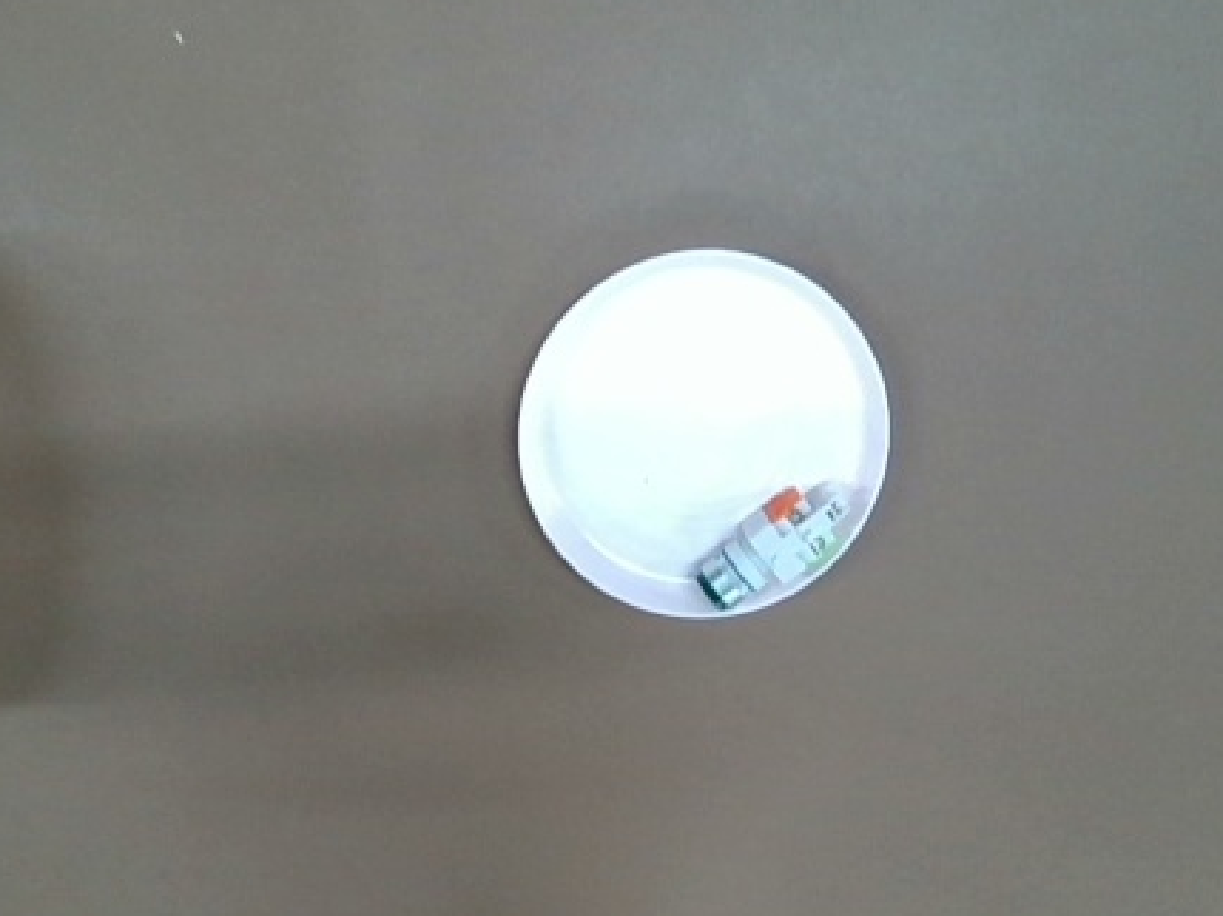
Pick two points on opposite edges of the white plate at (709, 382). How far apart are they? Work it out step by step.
Physical size ≈ 18.5 cm
Edge pixels: (519, 433), (888, 433)
Apparent size = 888 - 519 = 369 px
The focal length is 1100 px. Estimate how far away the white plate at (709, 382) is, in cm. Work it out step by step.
Depth = focal length · physical size / apparent size = 1100 · 18.5 / 369 = 55.1 cm
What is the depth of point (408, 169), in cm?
53.7
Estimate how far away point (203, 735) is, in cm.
62.1
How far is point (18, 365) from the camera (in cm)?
57.1
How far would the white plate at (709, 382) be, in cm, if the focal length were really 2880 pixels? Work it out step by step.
Depth = focal length · physical size / apparent size = 2880 · 18.5 / 369 = 144.4 cm
